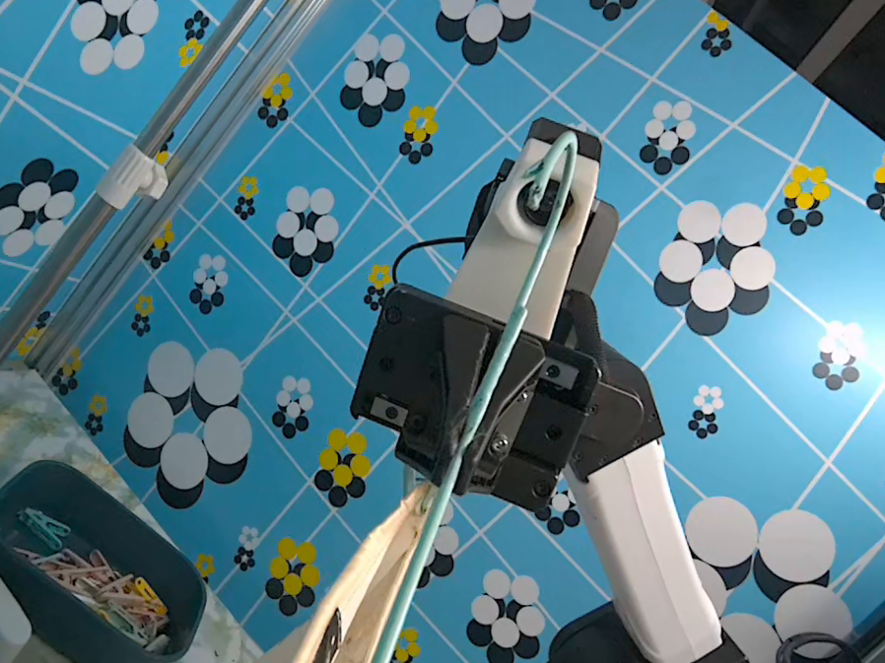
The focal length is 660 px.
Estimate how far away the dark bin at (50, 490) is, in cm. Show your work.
Actual size ≈ 17.1 cm
Opposite edges: (40, 637), (135, 516)
Size in the image = √((135 - 40)² + (637 - 516)²) = 154 px
Distance from the camera = focal length × actual size / size in the image = 660 × 17.1 / 154 = 73.3 cm
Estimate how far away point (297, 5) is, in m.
0.907
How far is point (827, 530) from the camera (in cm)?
73.0
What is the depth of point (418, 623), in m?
0.881
